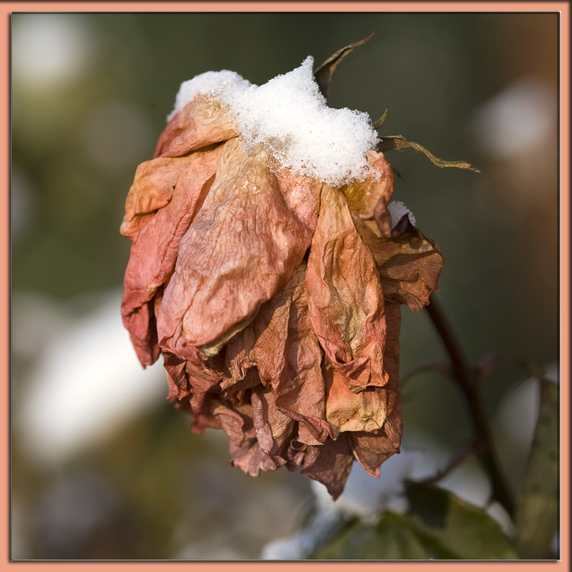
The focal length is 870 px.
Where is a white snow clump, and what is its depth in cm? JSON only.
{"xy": [292, 122], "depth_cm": 14.1}
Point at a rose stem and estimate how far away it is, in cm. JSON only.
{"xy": [474, 404], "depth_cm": 18.0}
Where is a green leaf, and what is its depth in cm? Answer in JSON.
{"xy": [540, 482], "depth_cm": 17.9}
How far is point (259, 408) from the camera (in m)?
0.14
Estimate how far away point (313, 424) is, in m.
0.14
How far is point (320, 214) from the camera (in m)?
0.14
